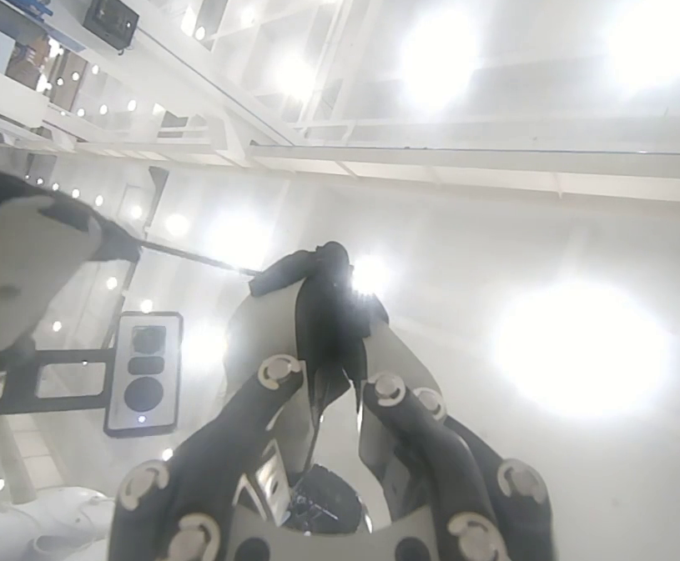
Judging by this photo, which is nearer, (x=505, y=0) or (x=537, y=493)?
(x=537, y=493)

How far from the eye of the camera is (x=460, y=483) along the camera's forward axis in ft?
0.233

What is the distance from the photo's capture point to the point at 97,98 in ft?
19.472

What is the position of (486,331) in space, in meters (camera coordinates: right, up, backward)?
(0.983, -0.350, -2.480)

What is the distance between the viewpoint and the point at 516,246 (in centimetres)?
254.6

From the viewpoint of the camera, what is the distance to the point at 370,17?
11.704ft

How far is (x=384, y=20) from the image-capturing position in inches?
139.51

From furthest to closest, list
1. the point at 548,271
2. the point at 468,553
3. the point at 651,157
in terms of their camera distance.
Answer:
the point at 548,271 → the point at 651,157 → the point at 468,553

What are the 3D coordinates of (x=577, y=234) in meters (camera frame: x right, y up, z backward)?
(1.468, 0.275, -2.301)

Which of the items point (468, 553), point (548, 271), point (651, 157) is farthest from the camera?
point (548, 271)

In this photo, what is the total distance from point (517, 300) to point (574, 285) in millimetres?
332

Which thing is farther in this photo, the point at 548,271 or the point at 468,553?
the point at 548,271

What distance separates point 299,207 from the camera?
3852 mm

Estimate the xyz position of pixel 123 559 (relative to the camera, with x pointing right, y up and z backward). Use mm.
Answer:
(-36, -47, -61)

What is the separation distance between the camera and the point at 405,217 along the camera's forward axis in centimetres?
316.5

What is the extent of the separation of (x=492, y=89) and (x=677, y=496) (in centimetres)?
275.7

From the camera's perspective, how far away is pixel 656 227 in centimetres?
206.6

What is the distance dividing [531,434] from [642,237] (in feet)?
4.253

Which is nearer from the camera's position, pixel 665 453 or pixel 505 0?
pixel 665 453

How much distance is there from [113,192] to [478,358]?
20.112ft

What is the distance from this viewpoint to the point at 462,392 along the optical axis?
2.485 meters

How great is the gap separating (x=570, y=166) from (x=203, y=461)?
84.85 inches

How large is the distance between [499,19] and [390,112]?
104.2 centimetres
